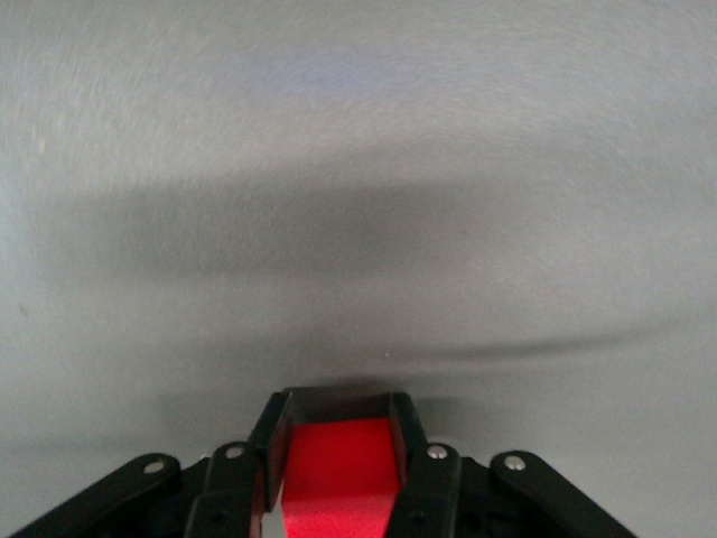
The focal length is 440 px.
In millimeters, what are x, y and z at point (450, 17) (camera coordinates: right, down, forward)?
(24, -69, 117)

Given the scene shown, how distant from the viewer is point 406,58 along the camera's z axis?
121 mm

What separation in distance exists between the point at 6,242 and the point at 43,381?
0.178 feet

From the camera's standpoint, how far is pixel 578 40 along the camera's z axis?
0.382ft

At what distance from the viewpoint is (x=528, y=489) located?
99 millimetres

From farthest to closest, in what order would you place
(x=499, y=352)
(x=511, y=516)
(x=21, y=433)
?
1. (x=21, y=433)
2. (x=499, y=352)
3. (x=511, y=516)

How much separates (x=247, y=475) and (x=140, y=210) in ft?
0.293

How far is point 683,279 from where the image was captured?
13.4 cm

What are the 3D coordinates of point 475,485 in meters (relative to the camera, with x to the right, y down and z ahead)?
(0.029, 0.054, 0.109)

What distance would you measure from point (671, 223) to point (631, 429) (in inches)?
2.89

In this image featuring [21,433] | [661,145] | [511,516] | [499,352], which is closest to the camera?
[511,516]

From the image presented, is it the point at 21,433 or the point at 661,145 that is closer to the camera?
the point at 661,145

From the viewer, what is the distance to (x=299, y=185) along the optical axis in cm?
13.4

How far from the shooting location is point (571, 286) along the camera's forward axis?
0.137 metres

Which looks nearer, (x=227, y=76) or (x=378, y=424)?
(x=227, y=76)

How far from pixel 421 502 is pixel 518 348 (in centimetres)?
7.2

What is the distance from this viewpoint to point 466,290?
0.460 feet

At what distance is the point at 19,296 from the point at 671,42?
0.719 feet

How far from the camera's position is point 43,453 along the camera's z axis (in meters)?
0.173

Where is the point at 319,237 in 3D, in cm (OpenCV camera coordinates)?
(-1.3, -1.1, 13.8)

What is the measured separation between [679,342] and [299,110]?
0.464ft

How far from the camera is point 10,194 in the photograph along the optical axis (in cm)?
14.1
